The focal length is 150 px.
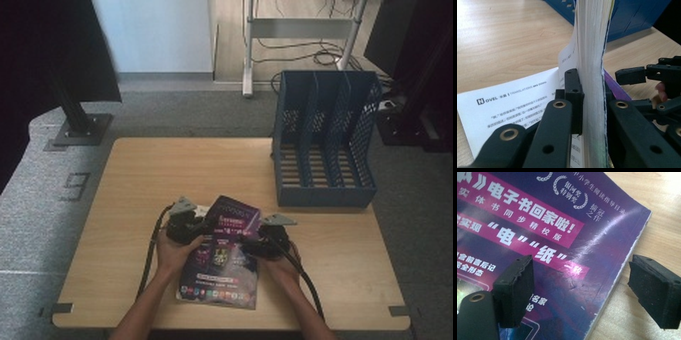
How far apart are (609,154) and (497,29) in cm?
24.4

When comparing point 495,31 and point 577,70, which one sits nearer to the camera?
point 577,70

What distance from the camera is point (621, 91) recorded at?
0.689 feet

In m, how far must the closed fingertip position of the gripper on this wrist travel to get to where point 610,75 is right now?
0.15

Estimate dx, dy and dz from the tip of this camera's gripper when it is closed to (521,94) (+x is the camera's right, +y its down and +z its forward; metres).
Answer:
(-0.062, 0.016, 0.068)

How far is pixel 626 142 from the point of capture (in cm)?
5.6

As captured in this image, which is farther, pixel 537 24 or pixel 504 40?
pixel 537 24

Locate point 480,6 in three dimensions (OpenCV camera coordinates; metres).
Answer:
(-0.154, -0.135, 0.265)

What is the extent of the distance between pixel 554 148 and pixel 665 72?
0.630 ft

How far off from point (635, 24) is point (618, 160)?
0.34m

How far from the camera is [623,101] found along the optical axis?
0.08m

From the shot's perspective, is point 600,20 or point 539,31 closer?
point 600,20

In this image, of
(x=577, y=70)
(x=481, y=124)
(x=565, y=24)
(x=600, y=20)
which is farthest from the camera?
(x=565, y=24)

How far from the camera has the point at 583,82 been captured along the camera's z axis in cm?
8.6

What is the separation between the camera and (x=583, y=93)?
0.08m

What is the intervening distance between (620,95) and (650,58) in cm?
16.4

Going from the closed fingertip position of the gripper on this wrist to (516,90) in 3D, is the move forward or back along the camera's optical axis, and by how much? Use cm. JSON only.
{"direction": "forward", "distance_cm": 6.9}

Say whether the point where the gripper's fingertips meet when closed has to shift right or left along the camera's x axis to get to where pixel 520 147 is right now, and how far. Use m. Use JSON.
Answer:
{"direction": "left", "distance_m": 0.024}

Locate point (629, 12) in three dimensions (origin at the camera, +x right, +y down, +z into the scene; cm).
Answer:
(11.1, -13.2, 27.6)

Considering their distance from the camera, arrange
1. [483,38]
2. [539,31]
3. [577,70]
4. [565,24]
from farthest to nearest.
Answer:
[565,24] → [539,31] → [483,38] → [577,70]

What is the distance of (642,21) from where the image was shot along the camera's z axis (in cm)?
34.6

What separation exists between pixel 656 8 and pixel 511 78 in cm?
36.2

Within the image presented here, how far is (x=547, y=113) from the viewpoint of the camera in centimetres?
6.9

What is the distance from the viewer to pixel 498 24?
248 mm

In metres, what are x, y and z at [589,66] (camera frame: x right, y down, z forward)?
(0.011, -0.009, 0.078)

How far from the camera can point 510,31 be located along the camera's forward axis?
244mm

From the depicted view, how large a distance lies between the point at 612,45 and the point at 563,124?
273 mm
